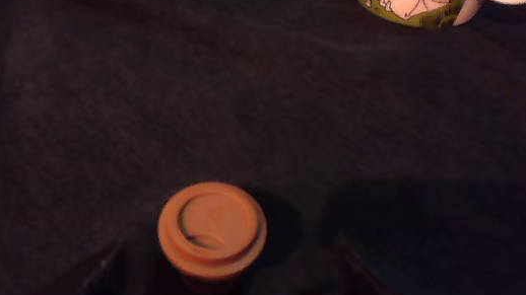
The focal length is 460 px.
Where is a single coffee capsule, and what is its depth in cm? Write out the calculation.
Position in the image: (210, 232)
Opposite edges: (157, 232), (266, 232)
Size in pixels = 266 - 157 = 109 px
Actual size: about 2.9 cm
Distance = focal length * actual size / size in pixels = 460 * 2.9 / 109 = 12.2 cm
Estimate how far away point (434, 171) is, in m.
0.183
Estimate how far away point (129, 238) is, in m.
0.163
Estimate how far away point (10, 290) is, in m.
0.151
